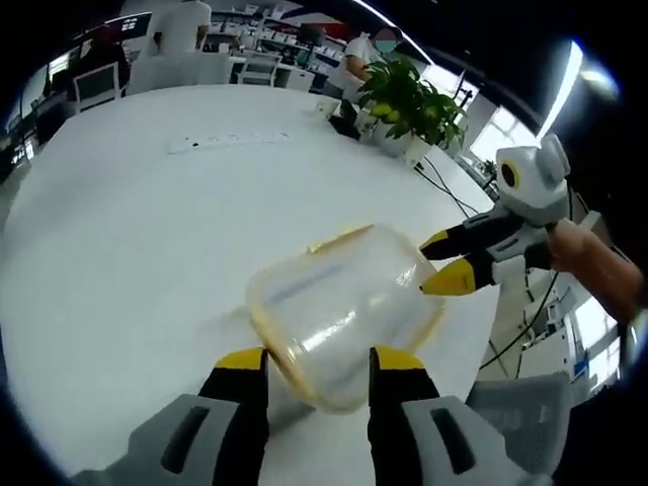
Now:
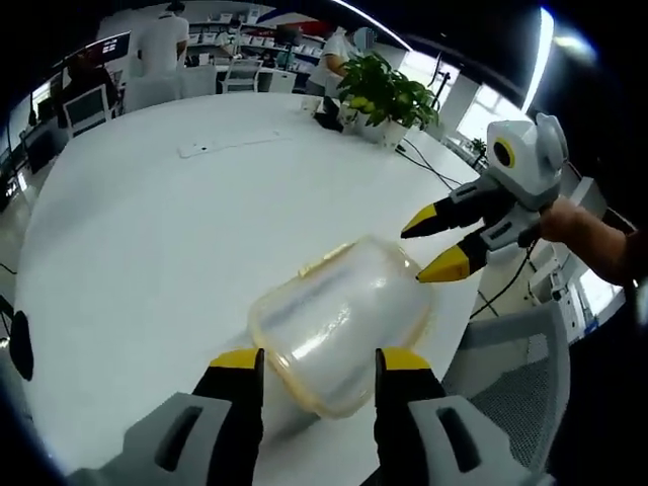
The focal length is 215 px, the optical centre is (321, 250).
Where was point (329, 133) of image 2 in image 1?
[344, 139]
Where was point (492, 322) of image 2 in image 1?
[500, 386]
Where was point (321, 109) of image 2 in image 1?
[338, 113]
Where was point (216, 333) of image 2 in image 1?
hidden
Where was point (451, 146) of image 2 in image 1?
[463, 165]
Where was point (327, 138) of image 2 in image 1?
[341, 145]
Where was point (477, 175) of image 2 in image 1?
[491, 203]
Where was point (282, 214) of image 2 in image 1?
[278, 243]
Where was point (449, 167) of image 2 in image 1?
[467, 193]
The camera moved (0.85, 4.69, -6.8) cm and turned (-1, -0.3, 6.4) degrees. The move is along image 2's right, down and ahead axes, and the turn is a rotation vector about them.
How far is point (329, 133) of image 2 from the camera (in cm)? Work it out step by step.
Match in image 1: (344, 139)
Lens distortion: too large to triangulate
Depth ≈ 61.9 cm
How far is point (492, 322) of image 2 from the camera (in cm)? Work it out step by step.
Match in image 1: (500, 386)
Lens distortion: too large to triangulate
Depth ≈ 25.0 cm
